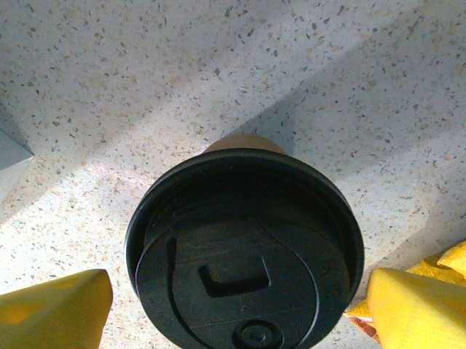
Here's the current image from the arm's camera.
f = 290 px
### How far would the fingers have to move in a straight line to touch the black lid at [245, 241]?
Approximately 1.7 cm

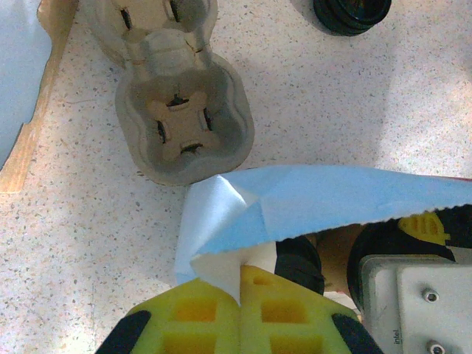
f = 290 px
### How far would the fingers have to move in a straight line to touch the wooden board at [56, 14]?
Approximately 28.2 cm

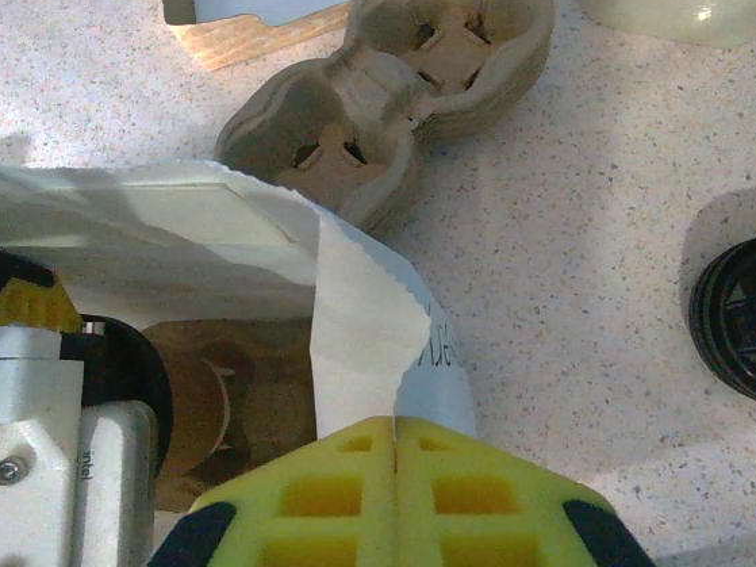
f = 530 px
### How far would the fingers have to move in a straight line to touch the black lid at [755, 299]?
Approximately 26.7 cm

